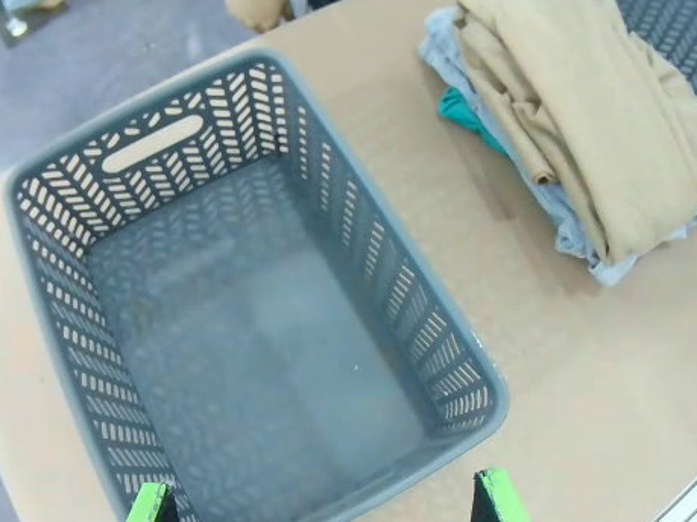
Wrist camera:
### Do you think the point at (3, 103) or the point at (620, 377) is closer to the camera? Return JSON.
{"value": "point at (620, 377)"}

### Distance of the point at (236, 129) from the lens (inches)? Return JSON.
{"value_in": 17.0}

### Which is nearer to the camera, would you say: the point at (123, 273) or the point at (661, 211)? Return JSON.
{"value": "point at (661, 211)"}

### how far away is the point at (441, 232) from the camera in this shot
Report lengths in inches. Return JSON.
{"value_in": 18.2}

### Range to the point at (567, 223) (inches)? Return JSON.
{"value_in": 16.7}

